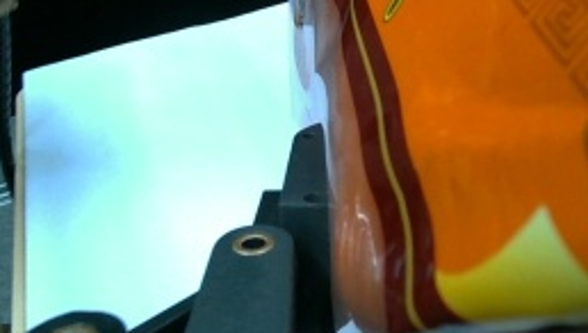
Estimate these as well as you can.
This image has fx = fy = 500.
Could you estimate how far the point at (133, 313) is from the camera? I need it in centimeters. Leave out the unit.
32.8
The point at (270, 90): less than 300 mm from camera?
No
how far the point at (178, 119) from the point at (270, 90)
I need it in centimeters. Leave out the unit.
8.8
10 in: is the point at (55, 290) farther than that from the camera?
Yes
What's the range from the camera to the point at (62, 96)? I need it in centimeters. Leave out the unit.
49.9
